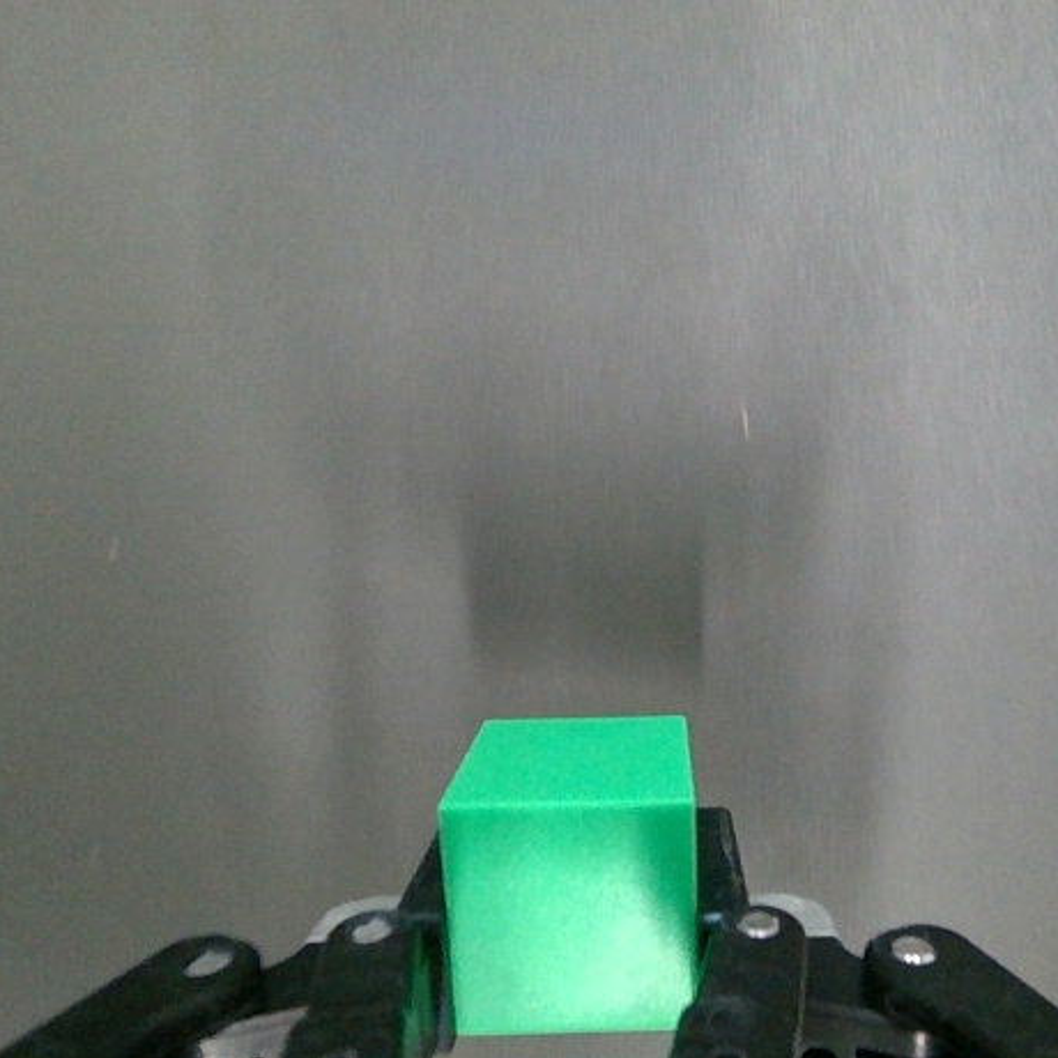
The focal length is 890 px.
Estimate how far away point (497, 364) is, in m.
0.188
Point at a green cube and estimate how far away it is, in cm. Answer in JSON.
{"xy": [564, 815], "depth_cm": 12.6}
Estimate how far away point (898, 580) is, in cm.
18.8
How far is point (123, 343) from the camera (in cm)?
19.5
